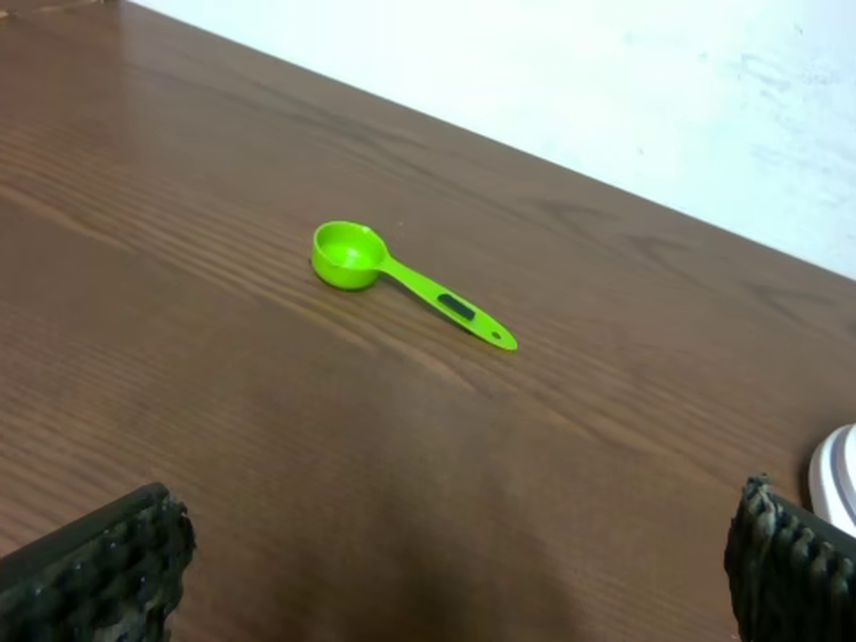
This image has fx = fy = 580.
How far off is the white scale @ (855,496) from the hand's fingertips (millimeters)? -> 288 millimetres
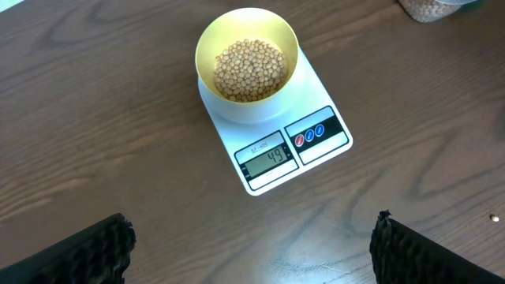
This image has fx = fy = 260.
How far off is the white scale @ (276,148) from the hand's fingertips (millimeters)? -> 237 millimetres
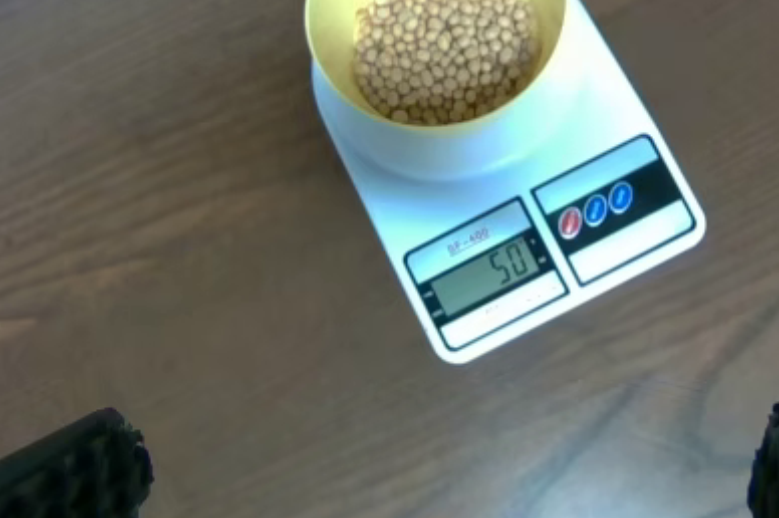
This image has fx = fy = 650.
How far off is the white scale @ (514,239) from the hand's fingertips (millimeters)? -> 237 millimetres
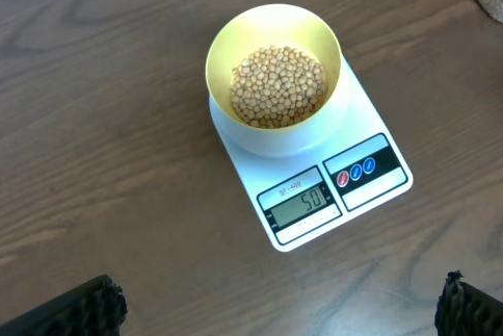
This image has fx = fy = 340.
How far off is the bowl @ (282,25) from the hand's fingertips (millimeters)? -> 284 millimetres
